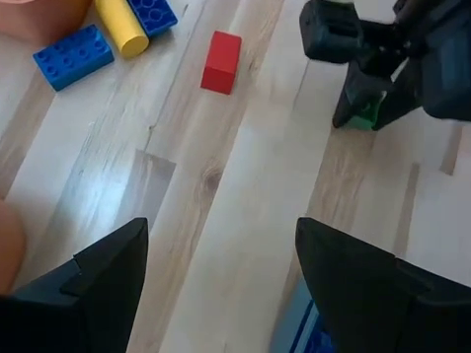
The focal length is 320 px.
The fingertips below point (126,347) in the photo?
no
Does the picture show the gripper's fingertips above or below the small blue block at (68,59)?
below
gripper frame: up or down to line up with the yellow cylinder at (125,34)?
up
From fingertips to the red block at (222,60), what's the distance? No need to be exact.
9 in
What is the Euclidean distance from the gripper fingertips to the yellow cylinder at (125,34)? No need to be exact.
10 in
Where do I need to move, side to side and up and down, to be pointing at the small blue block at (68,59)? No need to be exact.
5 in left, then 2 in up
